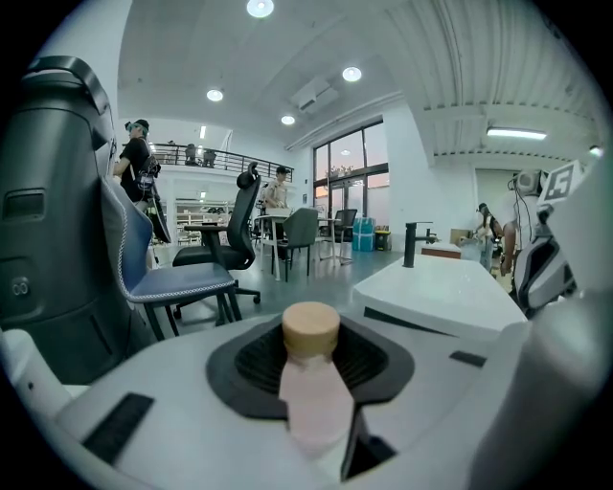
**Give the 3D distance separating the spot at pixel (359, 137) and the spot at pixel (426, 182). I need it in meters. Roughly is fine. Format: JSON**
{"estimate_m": 2.9}

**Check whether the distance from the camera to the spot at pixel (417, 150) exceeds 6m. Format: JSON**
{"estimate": false}

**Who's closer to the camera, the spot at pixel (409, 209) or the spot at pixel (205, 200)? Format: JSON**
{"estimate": "spot at pixel (409, 209)"}

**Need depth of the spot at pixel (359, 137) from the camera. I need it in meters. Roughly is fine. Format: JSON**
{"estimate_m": 4.3}

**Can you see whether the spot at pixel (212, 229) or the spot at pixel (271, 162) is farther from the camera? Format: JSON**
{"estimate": "spot at pixel (271, 162)"}

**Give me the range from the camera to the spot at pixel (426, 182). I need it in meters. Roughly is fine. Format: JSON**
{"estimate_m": 2.9}

